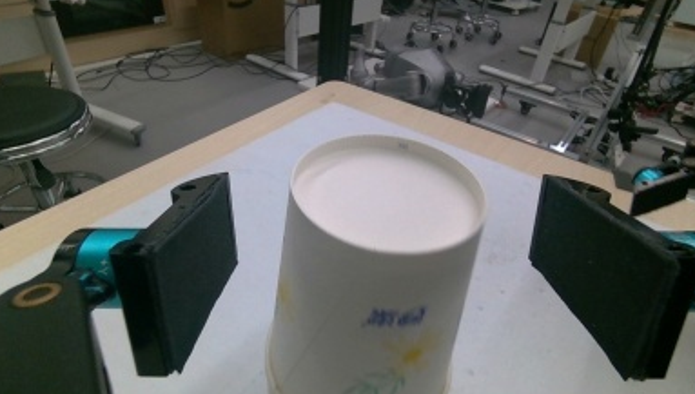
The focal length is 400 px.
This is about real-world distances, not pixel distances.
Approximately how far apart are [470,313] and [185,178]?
0.961 ft

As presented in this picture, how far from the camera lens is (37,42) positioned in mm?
1482

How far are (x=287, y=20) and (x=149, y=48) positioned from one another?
0.973 m

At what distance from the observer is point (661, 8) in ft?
4.362

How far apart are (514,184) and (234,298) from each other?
0.318 m

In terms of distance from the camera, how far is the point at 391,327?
0.099 meters

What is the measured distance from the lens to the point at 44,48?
1503 mm

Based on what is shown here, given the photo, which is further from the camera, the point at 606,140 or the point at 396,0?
the point at 396,0

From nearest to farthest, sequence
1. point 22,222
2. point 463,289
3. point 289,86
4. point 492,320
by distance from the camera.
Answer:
1. point 463,289
2. point 492,320
3. point 22,222
4. point 289,86

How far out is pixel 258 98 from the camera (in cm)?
201.6

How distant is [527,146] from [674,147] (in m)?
1.743

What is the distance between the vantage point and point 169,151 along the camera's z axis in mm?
1573

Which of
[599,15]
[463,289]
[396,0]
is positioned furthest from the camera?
[396,0]

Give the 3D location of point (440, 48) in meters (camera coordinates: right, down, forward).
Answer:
(0.692, -1.114, 2.926)

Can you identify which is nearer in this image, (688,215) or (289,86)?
(688,215)

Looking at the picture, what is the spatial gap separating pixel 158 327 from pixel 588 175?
1.783 feet

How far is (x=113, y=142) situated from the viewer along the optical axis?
1595 mm

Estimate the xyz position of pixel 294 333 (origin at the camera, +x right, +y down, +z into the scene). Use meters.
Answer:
(-0.016, 0.040, 0.117)

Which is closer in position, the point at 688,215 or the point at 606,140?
the point at 688,215

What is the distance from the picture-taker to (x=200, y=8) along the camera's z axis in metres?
2.336

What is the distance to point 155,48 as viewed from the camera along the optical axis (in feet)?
8.032

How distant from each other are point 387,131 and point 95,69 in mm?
2265

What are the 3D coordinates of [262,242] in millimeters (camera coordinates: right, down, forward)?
(-72, 38, 332)
